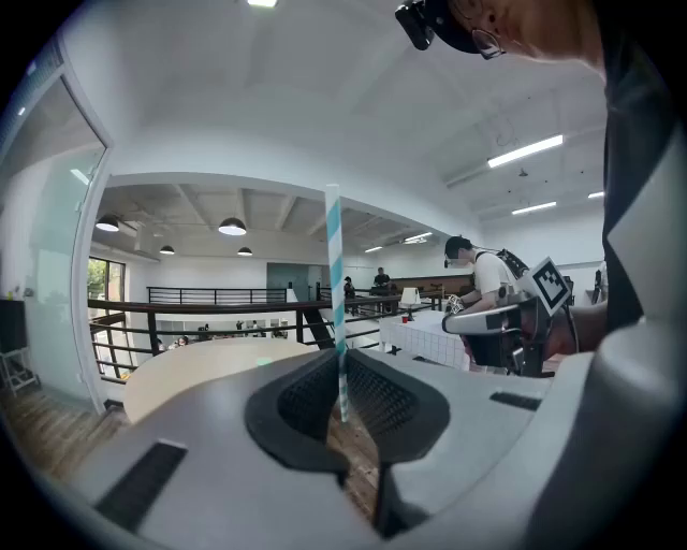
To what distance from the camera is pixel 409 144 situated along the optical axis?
7.541ft

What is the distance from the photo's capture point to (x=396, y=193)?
7.381 ft

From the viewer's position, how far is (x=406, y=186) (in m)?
2.41

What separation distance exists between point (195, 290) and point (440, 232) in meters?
8.31

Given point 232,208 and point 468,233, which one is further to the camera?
point 232,208

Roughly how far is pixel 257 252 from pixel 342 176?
231.74 inches

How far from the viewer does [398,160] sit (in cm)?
238.3

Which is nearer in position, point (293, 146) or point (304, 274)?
point (293, 146)

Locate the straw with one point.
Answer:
[334,280]

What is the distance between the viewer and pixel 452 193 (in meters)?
3.42

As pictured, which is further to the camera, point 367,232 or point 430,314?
point 367,232

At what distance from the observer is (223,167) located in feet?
3.71

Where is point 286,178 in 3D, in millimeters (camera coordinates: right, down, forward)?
(-559, -931, 1424)

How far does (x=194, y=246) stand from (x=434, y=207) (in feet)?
26.12

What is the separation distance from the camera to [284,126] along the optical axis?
4.781 ft

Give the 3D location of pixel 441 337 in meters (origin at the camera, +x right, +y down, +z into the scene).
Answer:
(0.779, 0.514, 1.103)

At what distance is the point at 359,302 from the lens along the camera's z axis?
1800 mm

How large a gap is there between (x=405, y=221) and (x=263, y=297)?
6.39 m
